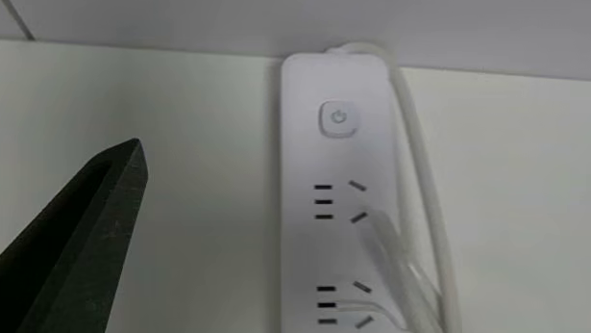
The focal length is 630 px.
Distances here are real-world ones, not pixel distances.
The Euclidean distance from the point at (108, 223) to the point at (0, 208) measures 209 millimetres.
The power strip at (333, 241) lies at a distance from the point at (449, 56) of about 118 millimetres.
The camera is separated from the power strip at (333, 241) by 268 millimetres.
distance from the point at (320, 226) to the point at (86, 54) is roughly 151 millimetres
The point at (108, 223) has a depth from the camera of 109 millimetres.
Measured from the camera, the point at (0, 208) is 290 millimetres away.
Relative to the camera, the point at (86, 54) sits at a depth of 322 millimetres.
